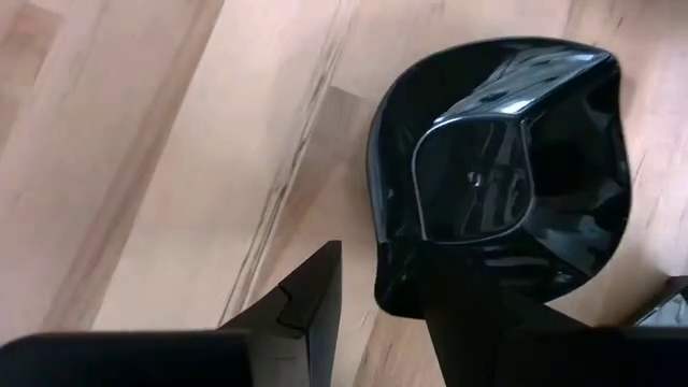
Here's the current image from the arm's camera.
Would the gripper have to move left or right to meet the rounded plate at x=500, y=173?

right

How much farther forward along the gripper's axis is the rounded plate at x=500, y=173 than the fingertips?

around 0.9 centimetres

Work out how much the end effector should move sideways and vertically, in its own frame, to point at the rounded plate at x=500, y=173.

3.6 centimetres to the right, then 2.3 centimetres up

